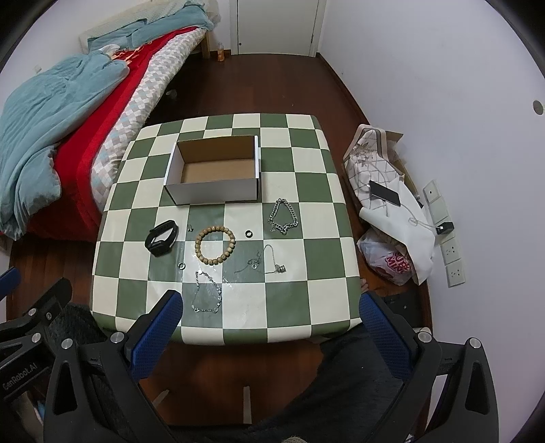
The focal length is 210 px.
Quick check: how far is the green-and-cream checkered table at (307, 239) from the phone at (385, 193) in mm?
About 535mm.
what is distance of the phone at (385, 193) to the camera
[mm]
About 724mm.
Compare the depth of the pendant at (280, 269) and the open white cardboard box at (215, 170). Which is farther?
The open white cardboard box.
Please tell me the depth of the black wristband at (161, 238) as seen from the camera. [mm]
About 366mm.
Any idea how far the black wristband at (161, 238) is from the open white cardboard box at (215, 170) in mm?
About 182mm.
